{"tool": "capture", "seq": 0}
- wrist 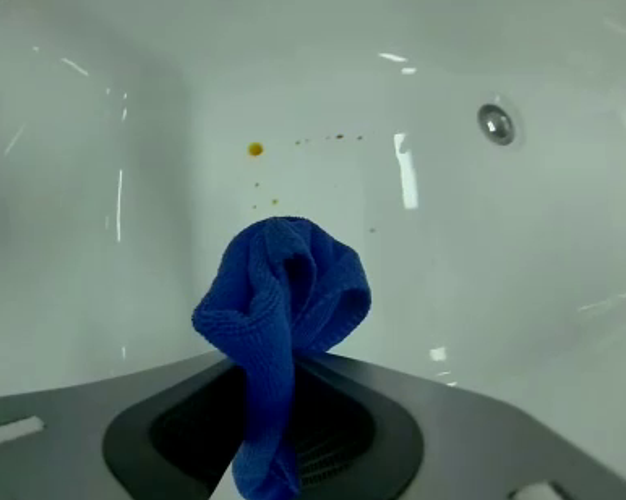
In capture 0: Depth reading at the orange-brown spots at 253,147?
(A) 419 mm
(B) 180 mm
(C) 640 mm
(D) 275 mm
D

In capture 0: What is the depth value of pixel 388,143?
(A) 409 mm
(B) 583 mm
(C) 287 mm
C

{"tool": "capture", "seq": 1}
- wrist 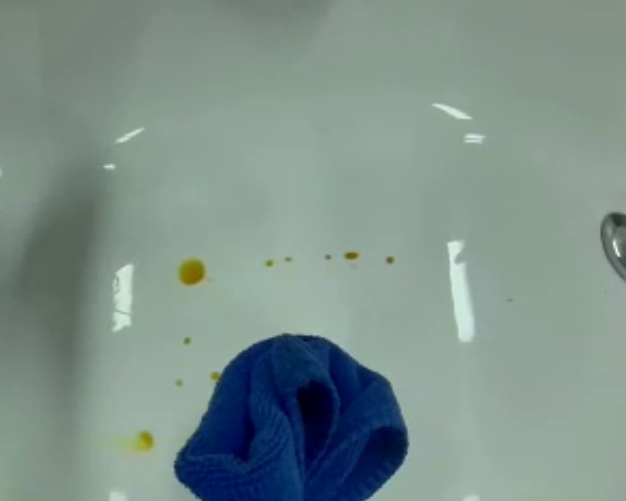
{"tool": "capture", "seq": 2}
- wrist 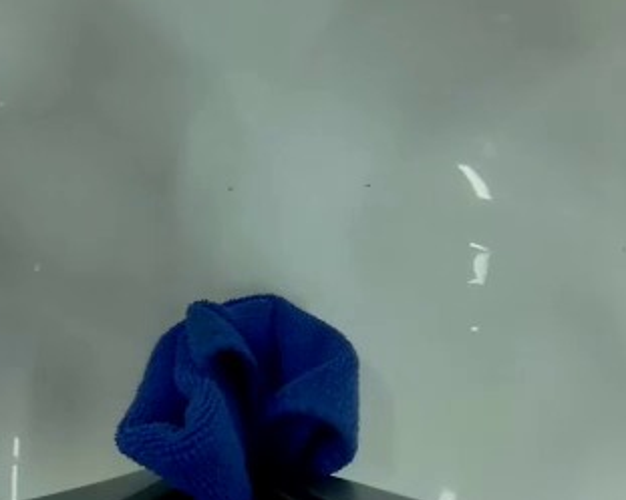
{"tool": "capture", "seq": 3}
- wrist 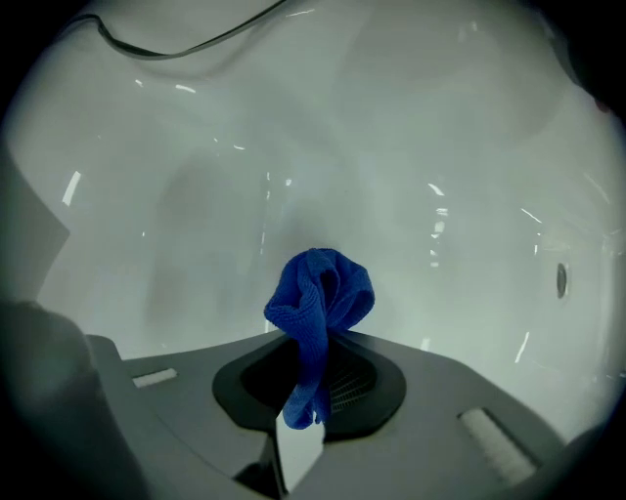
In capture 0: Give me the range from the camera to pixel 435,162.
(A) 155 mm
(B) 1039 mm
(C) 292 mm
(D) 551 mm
C

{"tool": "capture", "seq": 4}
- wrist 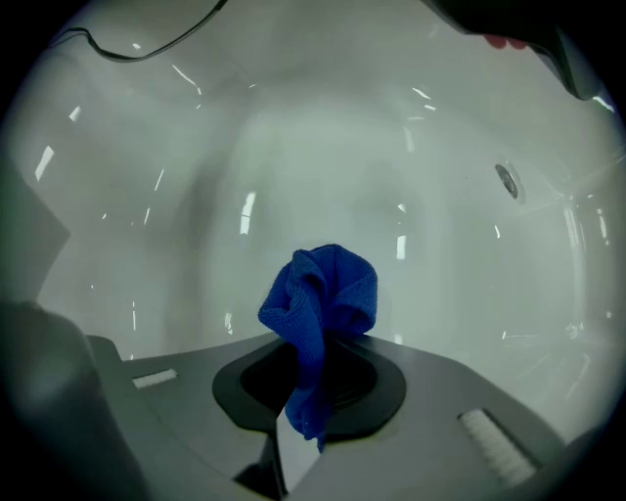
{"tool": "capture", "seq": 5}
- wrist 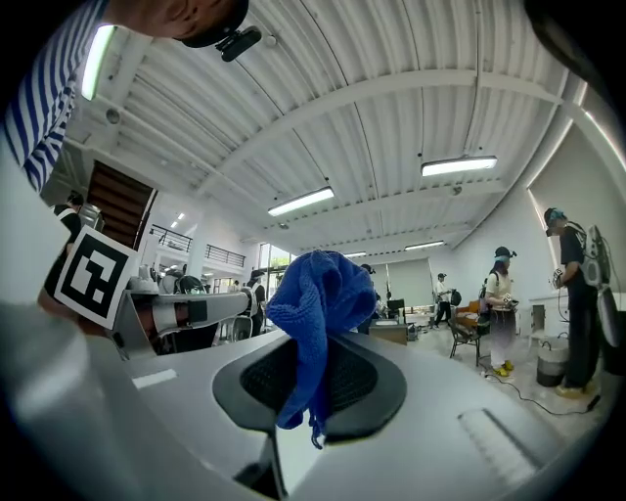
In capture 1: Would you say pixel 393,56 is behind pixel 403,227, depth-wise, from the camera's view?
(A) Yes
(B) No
A

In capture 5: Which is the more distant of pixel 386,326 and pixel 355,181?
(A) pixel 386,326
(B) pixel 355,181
B

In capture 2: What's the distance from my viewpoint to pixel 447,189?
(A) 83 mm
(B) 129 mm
B

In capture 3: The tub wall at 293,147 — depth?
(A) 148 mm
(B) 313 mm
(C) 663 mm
A

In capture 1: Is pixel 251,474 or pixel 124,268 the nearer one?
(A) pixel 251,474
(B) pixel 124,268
A

